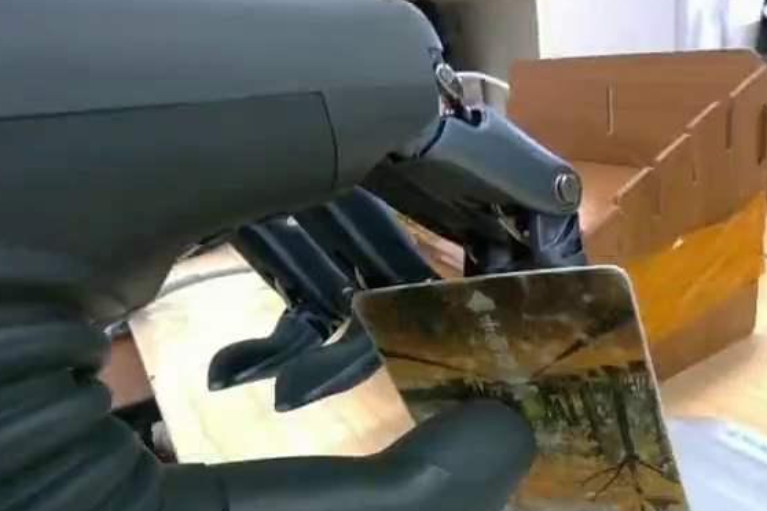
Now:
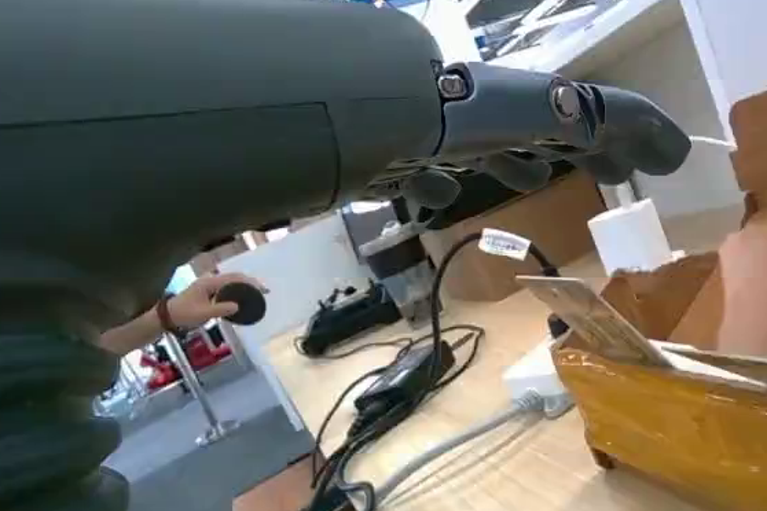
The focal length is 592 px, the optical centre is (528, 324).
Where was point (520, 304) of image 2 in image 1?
hidden
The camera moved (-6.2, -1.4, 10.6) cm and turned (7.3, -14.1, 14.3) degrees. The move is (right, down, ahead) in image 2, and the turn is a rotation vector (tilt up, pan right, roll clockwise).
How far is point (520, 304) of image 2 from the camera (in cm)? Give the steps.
In image 1: hidden, so can't triangulate
Depth ≈ 77.5 cm
